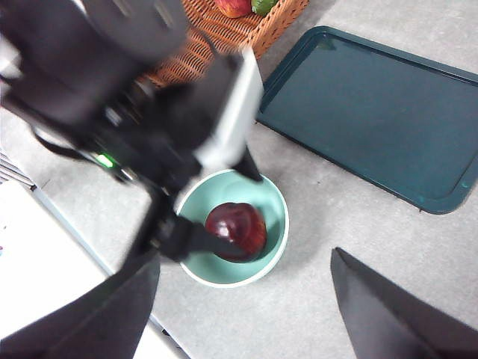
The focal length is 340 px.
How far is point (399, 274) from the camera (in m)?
0.32
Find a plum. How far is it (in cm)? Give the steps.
Pixel: (237, 231)
Edge pixels: (225, 203), (250, 256)
Size in the image = √((250 - 225)² + (256 - 203)²) = 59 px
True size ≈ 5.7 cm
Depth = focal length × true size / size in the image = 340 × 5.7 / 59 = 32.8 cm
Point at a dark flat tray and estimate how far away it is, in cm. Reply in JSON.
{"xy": [373, 112], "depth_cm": 38.9}
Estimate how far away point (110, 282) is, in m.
0.10
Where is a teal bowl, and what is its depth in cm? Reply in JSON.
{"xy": [278, 213], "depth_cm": 34.9}
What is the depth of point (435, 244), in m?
0.32
